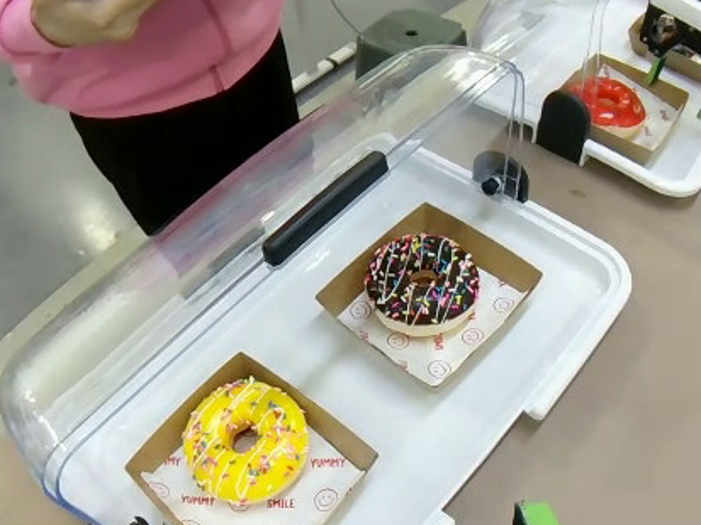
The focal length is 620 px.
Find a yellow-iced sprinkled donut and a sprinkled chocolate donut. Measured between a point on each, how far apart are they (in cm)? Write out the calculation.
Yellow-iced sprinkled donut: at (253, 476), depth ≈ 42.2 cm
Sprinkled chocolate donut: at (420, 277), depth ≈ 48.7 cm
Difference in the image plane ≈ 19.2 cm
Depth difference = 48.7 - 42.2 = 6.5 cm
Total distance = √(difference in the image plane² + depth difference²) = √(19.2² + 6.5²) = 20.3 cm
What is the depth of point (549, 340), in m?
0.483
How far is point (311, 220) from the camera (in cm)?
32.5
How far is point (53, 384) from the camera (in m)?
0.316
